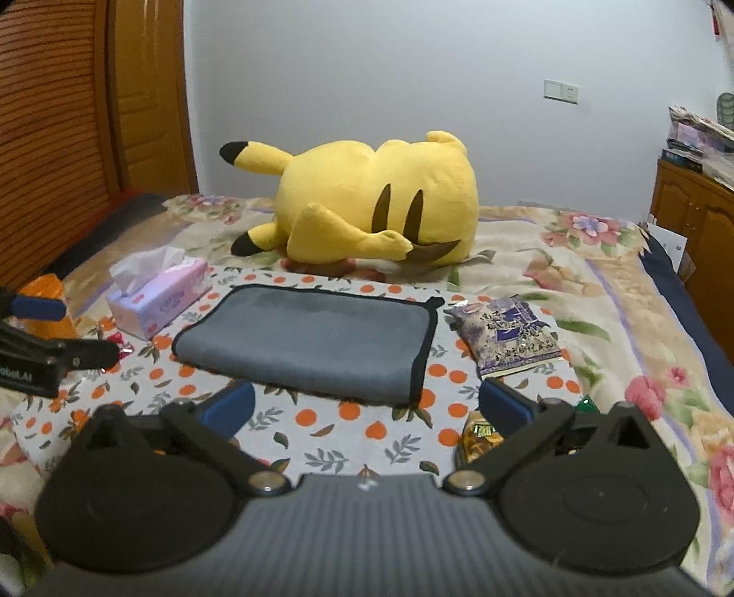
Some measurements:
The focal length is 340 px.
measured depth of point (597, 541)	3.3 cm
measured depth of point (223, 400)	10.3 cm
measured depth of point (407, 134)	147.7 cm
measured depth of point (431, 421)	31.1 cm
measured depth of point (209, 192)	187.7 cm
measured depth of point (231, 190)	184.3 cm
